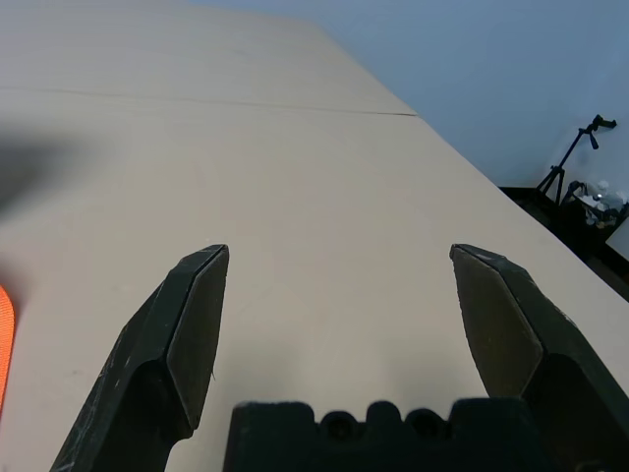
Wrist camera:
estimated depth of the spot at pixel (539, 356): 3.0 inches.
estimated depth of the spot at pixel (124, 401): 2.6 inches.
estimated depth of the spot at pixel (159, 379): 2.9 inches.
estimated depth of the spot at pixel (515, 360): 3.3 inches.
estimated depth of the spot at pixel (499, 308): 3.7 inches.
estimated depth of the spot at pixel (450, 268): 10.6 inches.
